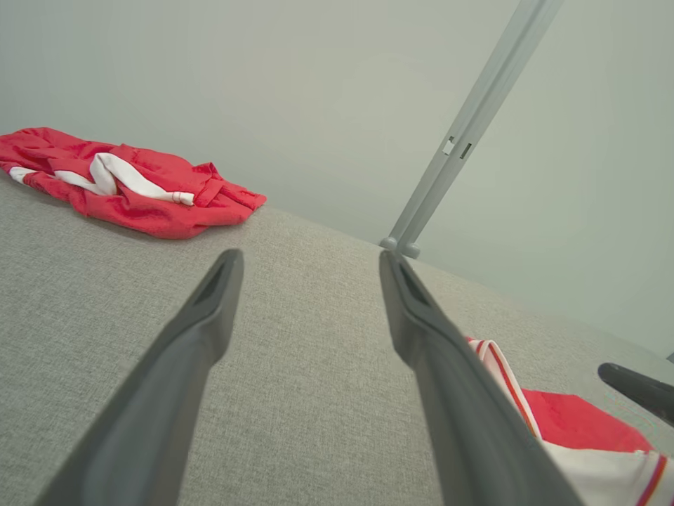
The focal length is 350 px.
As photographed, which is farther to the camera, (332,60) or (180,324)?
(332,60)

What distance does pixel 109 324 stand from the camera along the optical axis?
21.1 centimetres

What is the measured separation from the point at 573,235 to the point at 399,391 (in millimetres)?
734

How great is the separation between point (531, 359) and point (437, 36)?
0.51 metres

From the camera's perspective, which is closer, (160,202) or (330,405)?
(330,405)

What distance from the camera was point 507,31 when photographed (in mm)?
571

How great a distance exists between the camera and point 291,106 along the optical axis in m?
0.61

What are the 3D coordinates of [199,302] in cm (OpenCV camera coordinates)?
(-3.5, 1.3, 8.4)

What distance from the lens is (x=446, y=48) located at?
1.889 ft

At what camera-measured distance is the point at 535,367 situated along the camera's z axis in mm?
369

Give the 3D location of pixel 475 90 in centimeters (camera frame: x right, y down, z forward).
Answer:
(24.5, -28.9, 61.8)

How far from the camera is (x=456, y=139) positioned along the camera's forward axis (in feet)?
2.18

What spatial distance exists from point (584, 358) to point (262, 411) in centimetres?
42.4

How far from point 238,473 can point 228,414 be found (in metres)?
0.03

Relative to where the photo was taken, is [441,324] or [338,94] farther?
[338,94]

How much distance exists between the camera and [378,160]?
26.66 inches

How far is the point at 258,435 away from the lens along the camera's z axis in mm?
201
